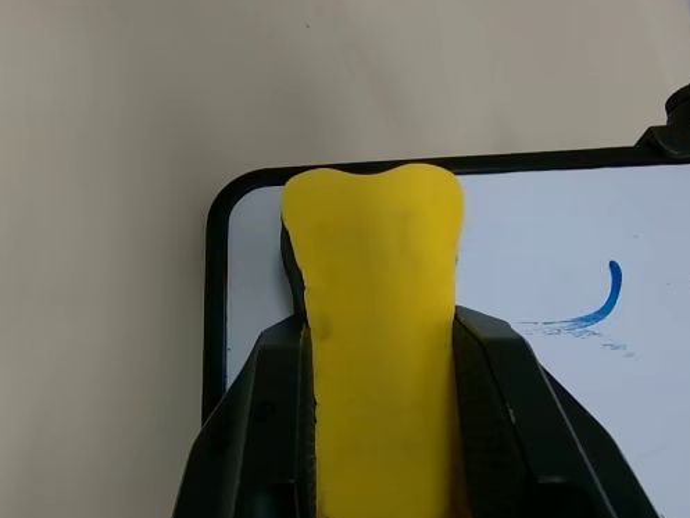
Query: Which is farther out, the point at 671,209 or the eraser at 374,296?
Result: point at 671,209
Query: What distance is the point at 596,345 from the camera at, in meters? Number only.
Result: 0.109
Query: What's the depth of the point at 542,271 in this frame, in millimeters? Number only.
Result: 114
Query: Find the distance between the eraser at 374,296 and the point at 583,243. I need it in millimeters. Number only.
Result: 51
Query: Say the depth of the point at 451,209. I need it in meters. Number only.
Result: 0.107
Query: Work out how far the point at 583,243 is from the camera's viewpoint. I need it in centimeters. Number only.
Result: 11.7
